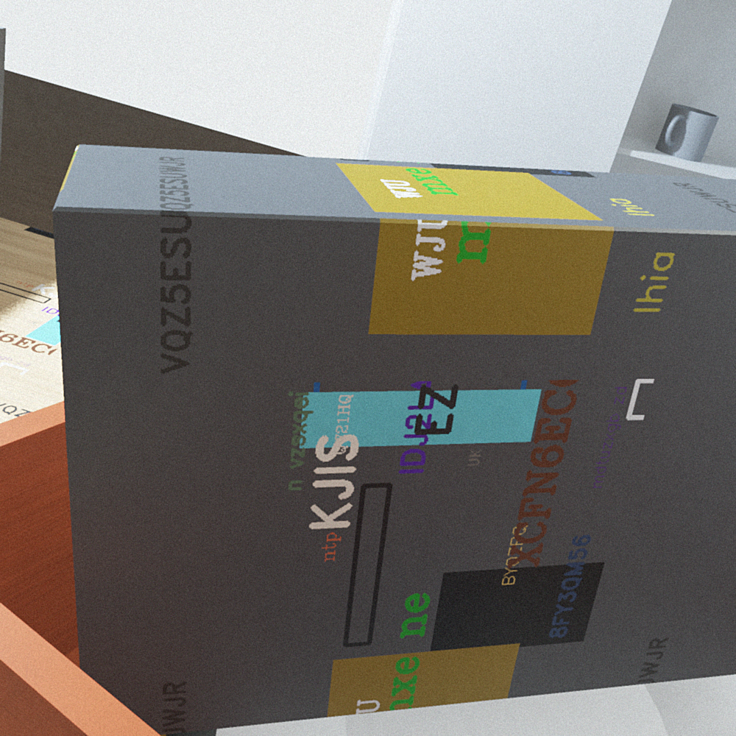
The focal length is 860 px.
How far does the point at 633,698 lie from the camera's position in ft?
1.010

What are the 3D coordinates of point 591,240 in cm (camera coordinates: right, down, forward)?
(5.4, -3.1, 20.5)

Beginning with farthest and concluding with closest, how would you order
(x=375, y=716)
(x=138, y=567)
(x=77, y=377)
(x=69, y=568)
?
(x=69, y=568), (x=375, y=716), (x=138, y=567), (x=77, y=377)

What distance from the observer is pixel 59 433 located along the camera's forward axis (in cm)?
28.9

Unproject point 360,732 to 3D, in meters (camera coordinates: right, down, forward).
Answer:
(-0.003, 0.120, 0.282)

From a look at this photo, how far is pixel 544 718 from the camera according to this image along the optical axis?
0.973 feet

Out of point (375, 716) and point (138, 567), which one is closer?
point (138, 567)

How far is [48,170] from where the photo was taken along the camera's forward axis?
3.513 meters

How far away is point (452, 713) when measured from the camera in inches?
11.51

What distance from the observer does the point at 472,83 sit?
4.673ft

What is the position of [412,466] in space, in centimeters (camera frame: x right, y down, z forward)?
(1.2, 2.6, 22.3)

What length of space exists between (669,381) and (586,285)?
40 mm

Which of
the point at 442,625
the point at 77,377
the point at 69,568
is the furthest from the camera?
the point at 69,568

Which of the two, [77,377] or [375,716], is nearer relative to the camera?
[77,377]

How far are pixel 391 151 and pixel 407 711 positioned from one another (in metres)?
1.279

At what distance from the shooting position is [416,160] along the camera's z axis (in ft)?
4.857

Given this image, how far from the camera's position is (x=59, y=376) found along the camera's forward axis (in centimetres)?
54.1

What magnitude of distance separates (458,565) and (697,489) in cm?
7.3

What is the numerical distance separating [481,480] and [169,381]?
87 millimetres

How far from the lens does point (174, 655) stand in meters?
0.234

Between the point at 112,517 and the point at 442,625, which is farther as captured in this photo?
the point at 442,625

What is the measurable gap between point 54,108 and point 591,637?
4.671 m

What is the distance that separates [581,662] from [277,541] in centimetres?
11.3
